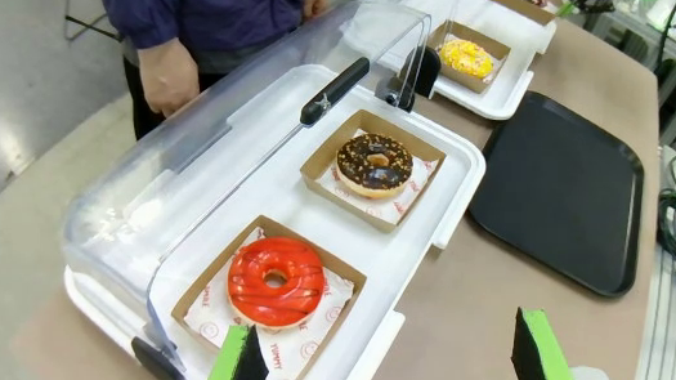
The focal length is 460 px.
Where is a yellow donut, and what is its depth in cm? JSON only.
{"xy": [462, 56], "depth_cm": 73.5}
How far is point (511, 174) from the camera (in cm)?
63.8
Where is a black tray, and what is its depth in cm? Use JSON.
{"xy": [558, 195], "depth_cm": 63.1}
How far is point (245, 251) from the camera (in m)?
0.437
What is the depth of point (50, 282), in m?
1.205
